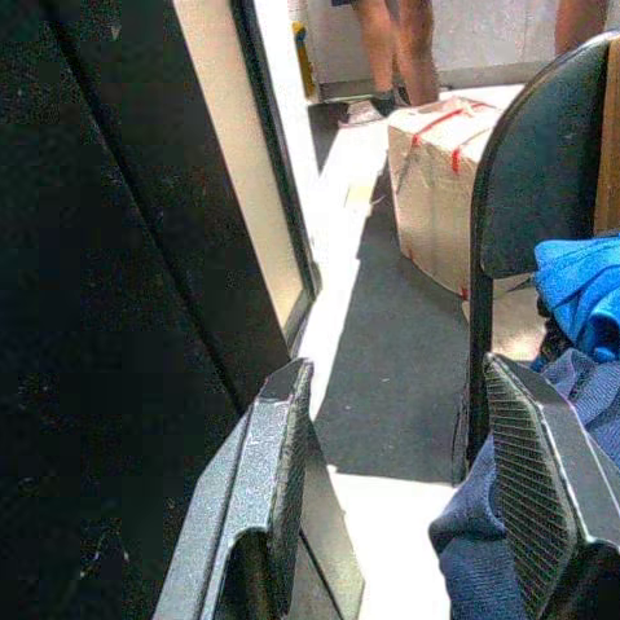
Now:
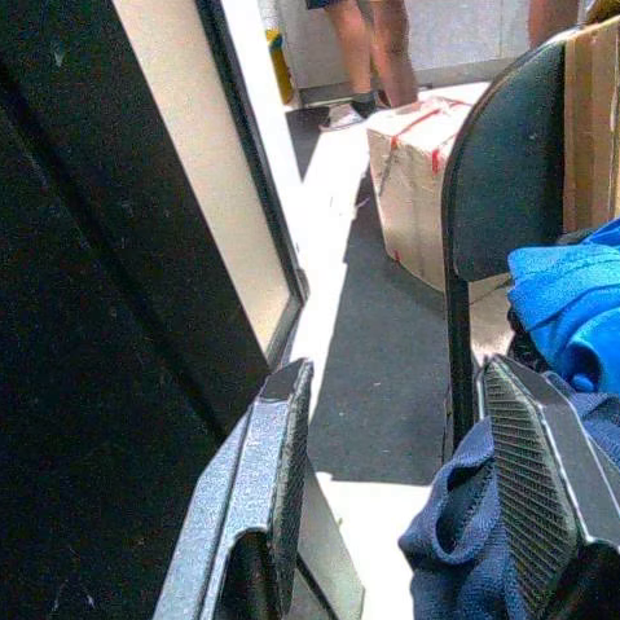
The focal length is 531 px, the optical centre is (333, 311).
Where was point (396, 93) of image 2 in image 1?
[418, 92]
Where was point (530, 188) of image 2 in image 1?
[561, 187]
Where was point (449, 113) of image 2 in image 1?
[471, 113]
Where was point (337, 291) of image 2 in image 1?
[348, 287]
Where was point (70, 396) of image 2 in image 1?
[117, 361]
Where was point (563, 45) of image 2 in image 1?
[607, 46]
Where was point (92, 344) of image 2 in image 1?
[138, 312]
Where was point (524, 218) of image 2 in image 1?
[555, 215]
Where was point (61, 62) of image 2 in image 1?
[117, 36]
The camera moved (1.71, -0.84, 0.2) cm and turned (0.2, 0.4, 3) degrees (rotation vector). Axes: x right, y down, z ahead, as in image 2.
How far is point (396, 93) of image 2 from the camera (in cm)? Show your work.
Match in image 1: (418, 92)
Lens distortion: small
Corrected for the turn = (418, 92) rotated by (-0.2, -0.4, -3) degrees = (403, 90)
Disparity in x = 403 − 396 = 7 px, too small to triangulate
Estimated depth ≈ 132.2 cm
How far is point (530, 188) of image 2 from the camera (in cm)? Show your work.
Match in image 1: (561, 187)
Lens distortion: small
Corrected for the turn = (561, 187) rotated by (-0.2, -0.4, -3) degrees = (550, 178)
Disparity in x = 550 − 530 = 20 px
Pixels from centre = 550 − 333 = 217 px
Depth = (focal length × move right − pixels from centre × move ahead) / disparity = (531 × 1.71 − 217 × 0.2) / 20 = (908.01 − 43.4) / 20 = 864.61 / 20 = 43.2 cm
